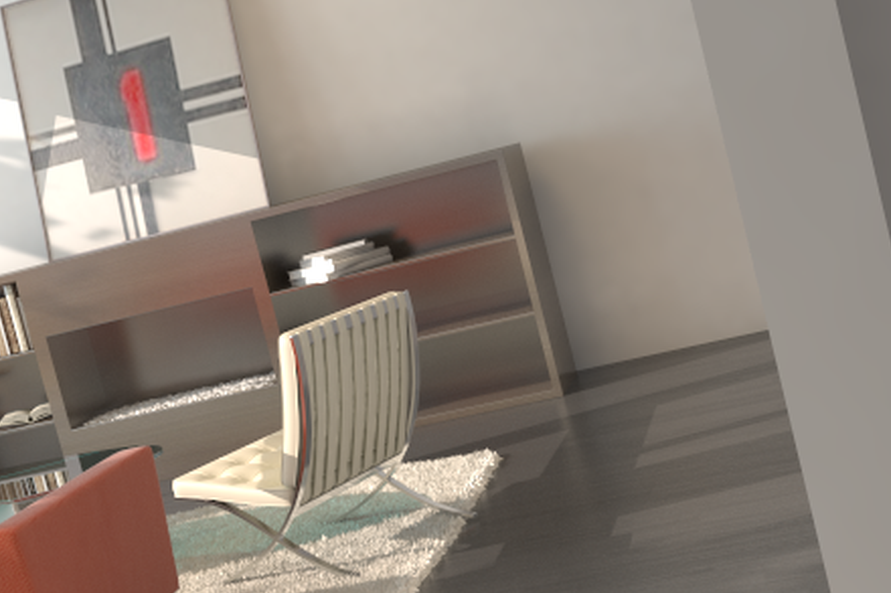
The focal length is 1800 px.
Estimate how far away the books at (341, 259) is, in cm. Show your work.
Opposite edges: (300, 270), (383, 249)
Actual size ~ 41.3 cm
Apparent size = sqrt((383 - 300)**2 + (270 - 249)**2) = 86 px
Depth = focal length * actual size / apparent size = 1800 * 41.3 / 86 = 864.4 cm
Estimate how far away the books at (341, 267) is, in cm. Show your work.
Opposite edges: (289, 277), (390, 248)
Actual size ~ 50.3 cm
Apparent size = sqrt((390 - 289)**2 + (277 - 248)**2) = 105 px
Depth = focal length * actual size / apparent size = 1800 * 50.3 / 105 = 862.3 cm
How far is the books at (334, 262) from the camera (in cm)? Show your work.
Opposite edges: (289, 275), (389, 248)
Actual size ~ 49.9 cm
Apparent size = sqrt((389 - 289)**2 + (275 - 248)**2) = 104 px
Depth = focal length * actual size / apparent size = 1800 * 49.9 / 104 = 863.7 cm
